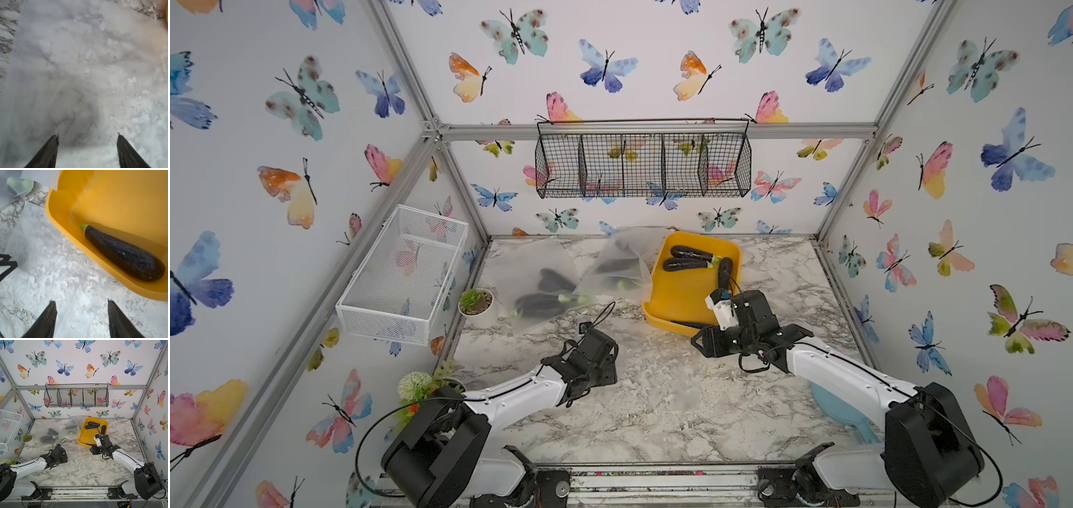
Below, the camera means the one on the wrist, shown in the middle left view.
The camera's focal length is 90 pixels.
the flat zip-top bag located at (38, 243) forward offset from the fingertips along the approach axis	19 cm.
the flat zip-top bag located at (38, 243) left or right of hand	Left.
